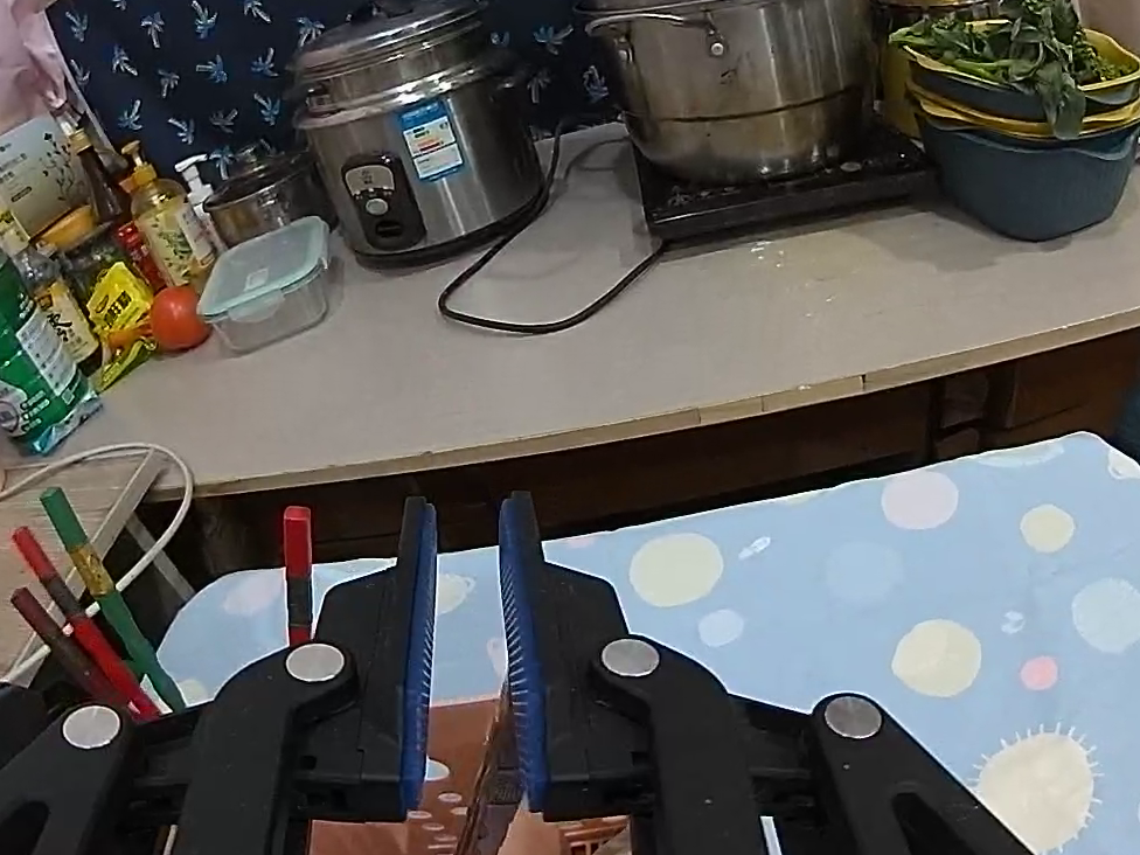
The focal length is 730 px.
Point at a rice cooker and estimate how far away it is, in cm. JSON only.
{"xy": [409, 103], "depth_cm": 68.9}
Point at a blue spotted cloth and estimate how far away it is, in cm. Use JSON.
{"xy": [181, 40], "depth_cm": 98.0}
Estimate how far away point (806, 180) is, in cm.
58.0
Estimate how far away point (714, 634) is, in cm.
34.3
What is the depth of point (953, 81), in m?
0.445
